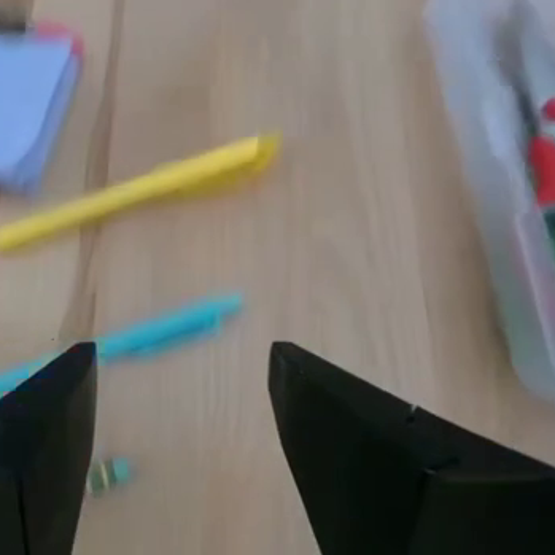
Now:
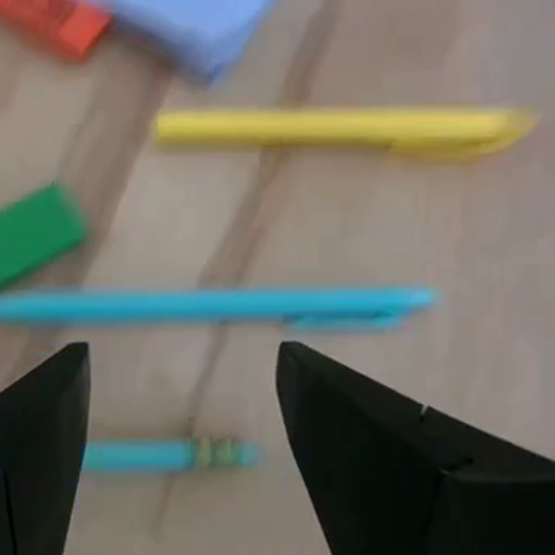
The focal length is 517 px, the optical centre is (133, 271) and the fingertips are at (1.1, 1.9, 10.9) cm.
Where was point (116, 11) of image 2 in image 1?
out of view
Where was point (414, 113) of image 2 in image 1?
[187, 163]
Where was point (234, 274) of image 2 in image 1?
[82, 335]
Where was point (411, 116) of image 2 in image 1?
[185, 166]
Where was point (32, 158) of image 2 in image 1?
out of view
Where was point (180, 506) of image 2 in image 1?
[88, 524]
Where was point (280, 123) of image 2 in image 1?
[87, 206]
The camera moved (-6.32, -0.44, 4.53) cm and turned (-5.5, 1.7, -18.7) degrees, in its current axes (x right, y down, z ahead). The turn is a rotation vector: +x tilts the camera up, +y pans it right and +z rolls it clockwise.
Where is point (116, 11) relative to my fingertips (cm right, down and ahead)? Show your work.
Same point in image 1: out of view, so can't triangulate
Depth by eye: about 17.0 cm
Right of the camera = (x - centre x) * depth / focal length = (116 - 133) * 17.0 / 517 = -0.6 cm
Down from the camera = (y - centre y) * depth / focal length = (11 - 271) * 17.0 / 517 = -8.5 cm
From the fingertips = (right, down, depth) - fingertips = (-0.6, -8.5, 17.0) - (1.1, 1.9, 10.9) = (-1.7, -10.4, 6.1) cm
Between the fingers? no
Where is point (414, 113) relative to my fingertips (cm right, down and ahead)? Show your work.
Same point in image 1: (187, 163)
Lens distortion: small
Without the rotation = (187, 163) rotated by (5.5, -1.7, 18.7) degrees = (213, 133)
Disparity in x = 213 - 414 = -201 px
Pixels from centre = 213 - 133 = 80 px
Depth = (focal length * move right - pixels from centre * move ahead) / disparity = (517 * (-6.32) - 80 * 4.53) / (-201) = (-3267.44 - 362.4) / (-201) = -3629.84 / (-201) = 18.1 cm
Right of the camera: about 10.0 cm
Down from the camera: about -5.6 cm
From the fingertips = (right, down, depth) - fingertips = (10.0, -5.6, 18.1) - (1.1, 1.9, 10.9) = (8.9, -7.5, 7.2) cm
Between the fingers? no
